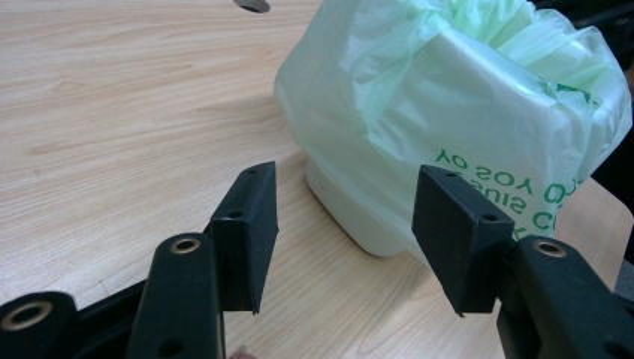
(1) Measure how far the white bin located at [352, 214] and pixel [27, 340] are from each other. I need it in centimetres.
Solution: 19.9
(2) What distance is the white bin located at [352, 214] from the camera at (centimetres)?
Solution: 23.6
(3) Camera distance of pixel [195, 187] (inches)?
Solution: 9.2
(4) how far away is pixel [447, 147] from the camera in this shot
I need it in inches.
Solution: 6.1
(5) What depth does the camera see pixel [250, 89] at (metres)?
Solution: 0.319
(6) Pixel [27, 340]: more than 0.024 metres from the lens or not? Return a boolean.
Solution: true
